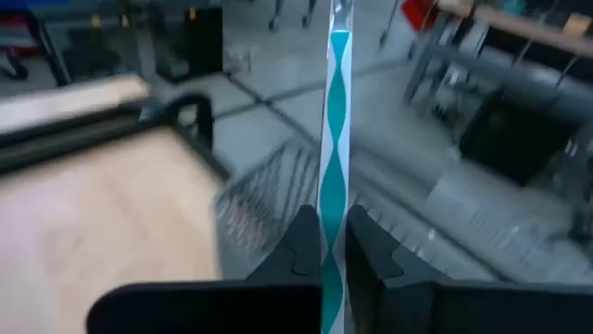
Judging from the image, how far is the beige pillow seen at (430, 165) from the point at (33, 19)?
Not found.
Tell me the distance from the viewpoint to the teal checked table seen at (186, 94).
Not in view.
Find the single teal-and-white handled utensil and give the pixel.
(334, 139)
